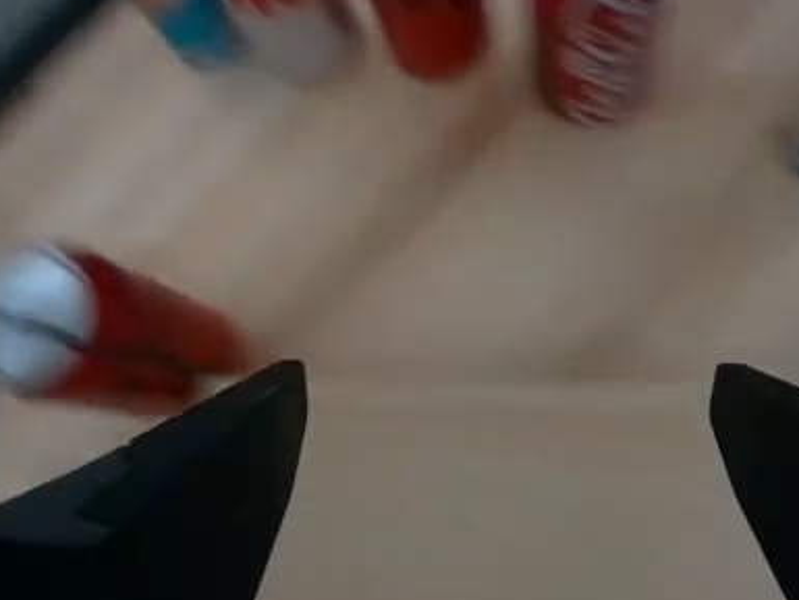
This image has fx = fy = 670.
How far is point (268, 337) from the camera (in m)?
0.365
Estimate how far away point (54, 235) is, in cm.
40.2
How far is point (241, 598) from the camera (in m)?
0.084
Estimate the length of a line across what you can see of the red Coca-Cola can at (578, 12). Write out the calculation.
Physical size ≈ 5.4 cm
Opposite edges: (534, 12), (660, 12)
Apparent size = 660 - 534 = 126 px
